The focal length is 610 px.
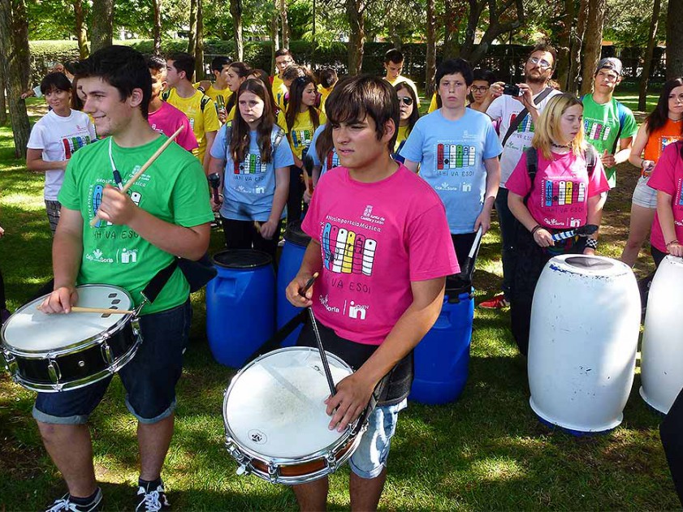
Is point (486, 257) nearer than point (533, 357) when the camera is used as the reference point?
No

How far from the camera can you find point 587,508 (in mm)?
3042

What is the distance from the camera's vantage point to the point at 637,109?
2081 cm

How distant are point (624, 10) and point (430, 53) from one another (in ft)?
54.0

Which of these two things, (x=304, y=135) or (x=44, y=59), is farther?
(x=44, y=59)

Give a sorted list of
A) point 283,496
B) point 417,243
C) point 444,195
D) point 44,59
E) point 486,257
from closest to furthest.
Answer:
point 417,243 < point 283,496 < point 444,195 < point 486,257 < point 44,59

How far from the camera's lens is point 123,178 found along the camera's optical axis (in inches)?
96.2

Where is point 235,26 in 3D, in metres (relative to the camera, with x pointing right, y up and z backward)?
(-3.18, 6.87, -18.16)

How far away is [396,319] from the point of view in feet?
7.43

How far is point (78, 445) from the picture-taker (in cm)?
252

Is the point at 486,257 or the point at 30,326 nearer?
the point at 30,326

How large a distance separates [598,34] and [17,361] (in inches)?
355

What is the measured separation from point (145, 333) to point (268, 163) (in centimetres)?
231

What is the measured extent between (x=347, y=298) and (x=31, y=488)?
2025 mm

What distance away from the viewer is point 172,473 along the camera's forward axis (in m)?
3.22

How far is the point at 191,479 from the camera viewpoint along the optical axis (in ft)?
10.4

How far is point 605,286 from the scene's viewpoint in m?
3.32

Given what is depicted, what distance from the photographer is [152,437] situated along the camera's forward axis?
8.95 feet

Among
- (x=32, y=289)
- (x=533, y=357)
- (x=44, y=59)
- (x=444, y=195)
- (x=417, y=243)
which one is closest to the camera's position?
(x=417, y=243)

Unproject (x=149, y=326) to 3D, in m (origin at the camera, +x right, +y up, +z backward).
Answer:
(-0.80, -0.30, -2.54)

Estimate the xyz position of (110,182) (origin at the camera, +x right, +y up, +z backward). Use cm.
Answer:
(-93, 29, -245)

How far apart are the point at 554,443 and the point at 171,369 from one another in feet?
7.38

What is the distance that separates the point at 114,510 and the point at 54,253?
4.25ft
